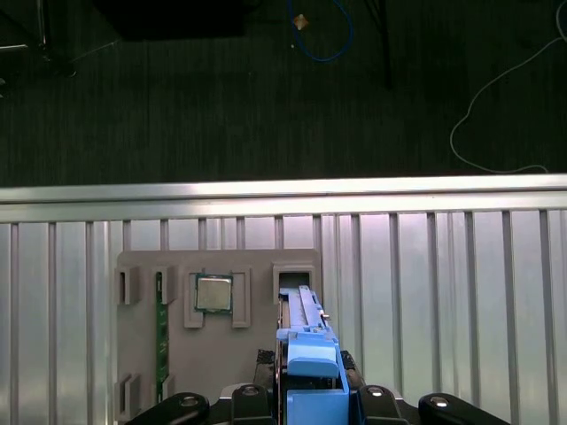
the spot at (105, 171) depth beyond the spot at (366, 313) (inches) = 32
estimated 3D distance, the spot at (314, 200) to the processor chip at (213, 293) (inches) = 5
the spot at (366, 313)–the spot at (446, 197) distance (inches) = 6
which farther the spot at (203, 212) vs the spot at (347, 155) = spot at (347, 155)
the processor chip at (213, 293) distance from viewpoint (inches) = 13
